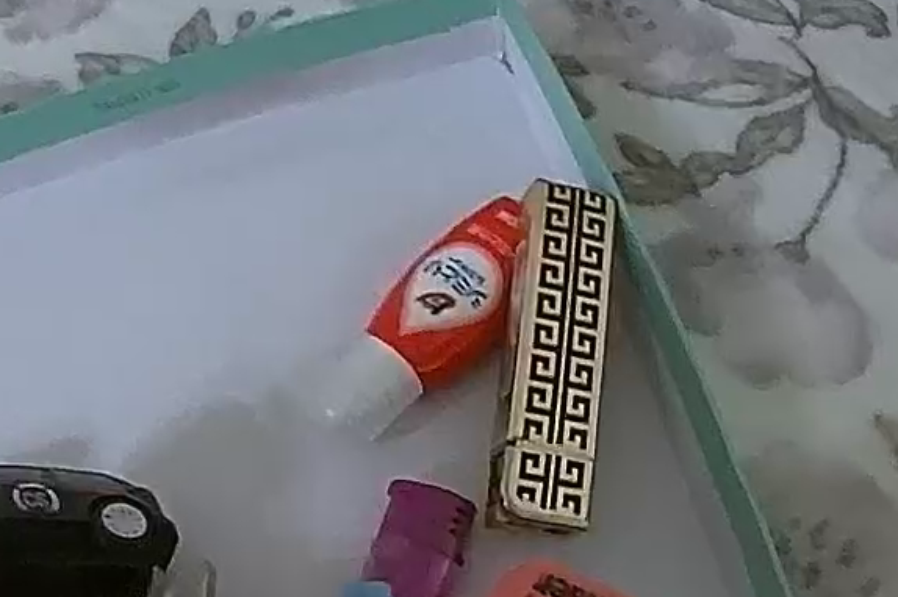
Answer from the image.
Compared with the black toy car, which side edge of the frame is the gold patterned bar closer to, left or right? Answer in JSON.
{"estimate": "right"}
If the photo were rotated 180 degrees, which side of the black toy car would the gold patterned bar be on, left or right? Answer in JSON.
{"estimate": "left"}
